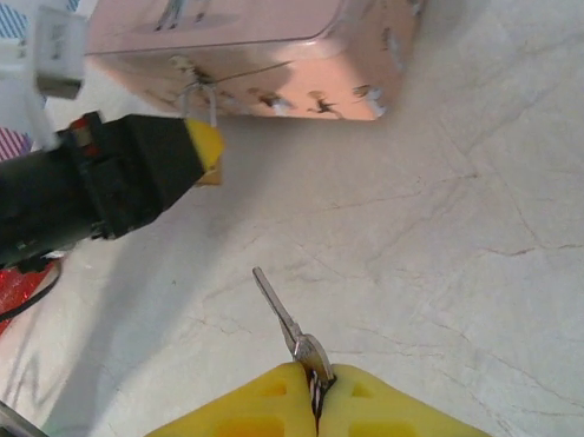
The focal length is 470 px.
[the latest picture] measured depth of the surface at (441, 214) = 11.1 in.
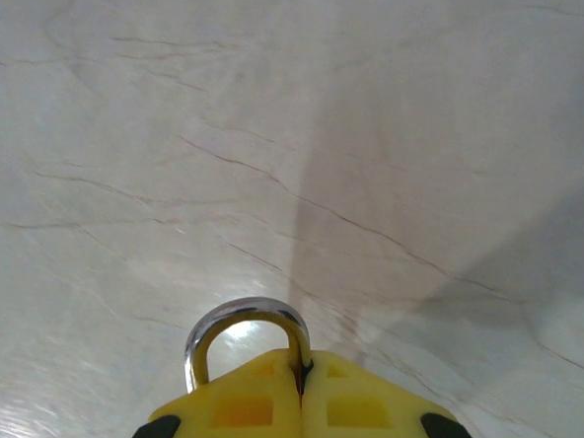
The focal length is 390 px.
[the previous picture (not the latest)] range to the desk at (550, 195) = 9.8 in.
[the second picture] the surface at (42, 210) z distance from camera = 4.8 in.
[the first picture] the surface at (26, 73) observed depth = 10.1 in.
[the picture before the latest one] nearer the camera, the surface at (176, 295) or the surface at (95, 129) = The surface at (95, 129).
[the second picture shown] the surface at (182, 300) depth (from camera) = 4.8 in.
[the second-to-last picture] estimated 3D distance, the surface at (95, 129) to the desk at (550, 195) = 9.8 in.
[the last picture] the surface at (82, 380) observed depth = 5.4 in.
